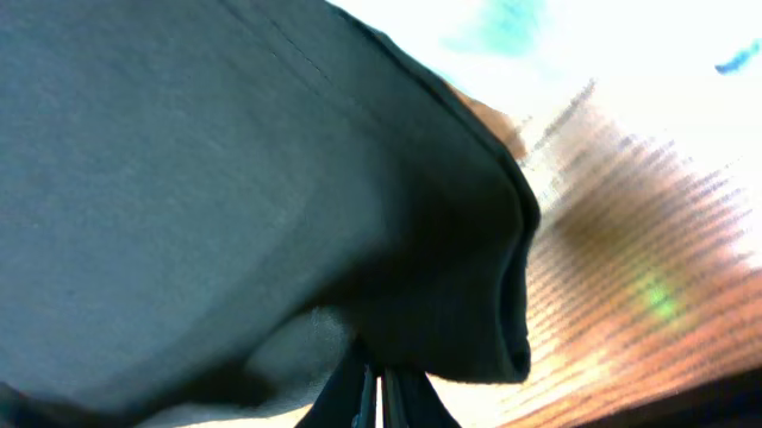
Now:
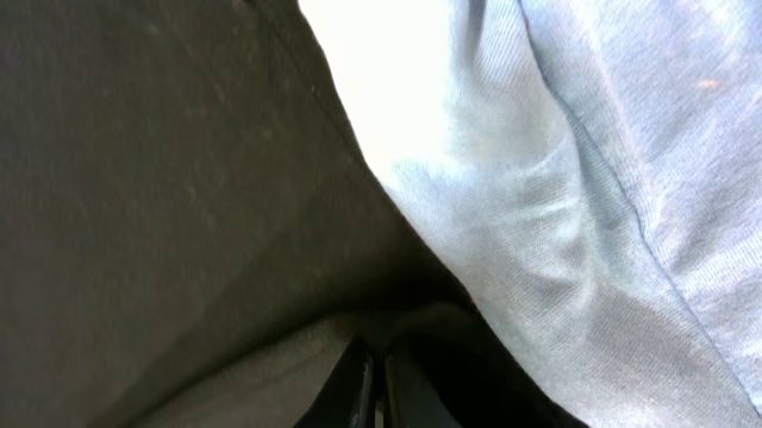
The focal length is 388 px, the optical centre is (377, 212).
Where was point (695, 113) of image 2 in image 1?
out of view
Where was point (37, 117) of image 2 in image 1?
out of view
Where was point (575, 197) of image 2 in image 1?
out of view
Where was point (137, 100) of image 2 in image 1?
out of view
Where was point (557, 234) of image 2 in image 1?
out of view
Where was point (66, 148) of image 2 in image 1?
out of view
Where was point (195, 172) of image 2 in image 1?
out of view
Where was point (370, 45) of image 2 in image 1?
out of view
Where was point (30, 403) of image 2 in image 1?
out of view
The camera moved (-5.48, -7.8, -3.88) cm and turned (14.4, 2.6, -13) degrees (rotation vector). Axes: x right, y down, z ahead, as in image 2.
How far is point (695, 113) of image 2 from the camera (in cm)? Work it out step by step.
Same point in image 1: out of view, so can't triangulate
Depth by eye: about 9.3 cm
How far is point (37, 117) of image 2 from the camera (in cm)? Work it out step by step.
Same point in image 1: out of view, so can't triangulate
Depth by eye: about 15.5 cm
